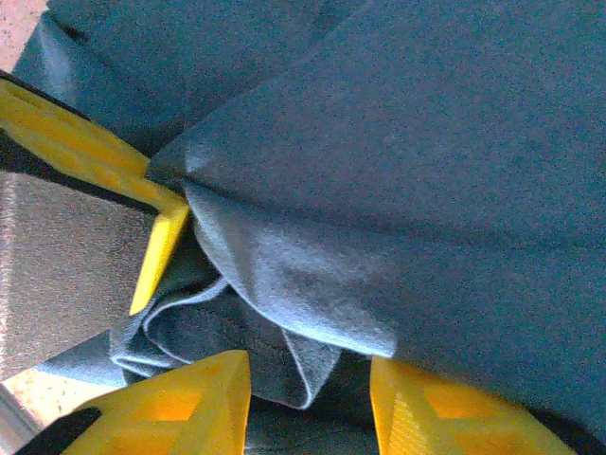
What distance separates point [240, 373] from the camera?
Approx. 8.4 cm
Need to know the nearer one: point [94, 87] or point [394, 291].
Point [394, 291]
What's the 3D distance point [472, 357] to point [130, 43]?
Approx. 16.3 cm
How far off is point [343, 300] from whoever took this picture?
Approx. 8.6 cm
